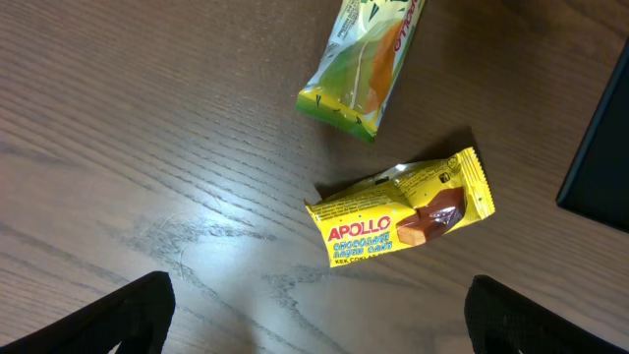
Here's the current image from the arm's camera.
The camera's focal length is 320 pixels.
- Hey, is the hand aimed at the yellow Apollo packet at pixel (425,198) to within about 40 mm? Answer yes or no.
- No.
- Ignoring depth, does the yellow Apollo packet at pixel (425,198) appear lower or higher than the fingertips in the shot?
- The yellow Apollo packet at pixel (425,198) is higher in the shot.
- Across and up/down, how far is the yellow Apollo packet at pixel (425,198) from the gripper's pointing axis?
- It's 65 mm to the right and 23 mm down in the gripper's frame.
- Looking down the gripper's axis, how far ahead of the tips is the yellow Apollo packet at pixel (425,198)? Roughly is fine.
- Roughly 95 mm ahead of the tips.
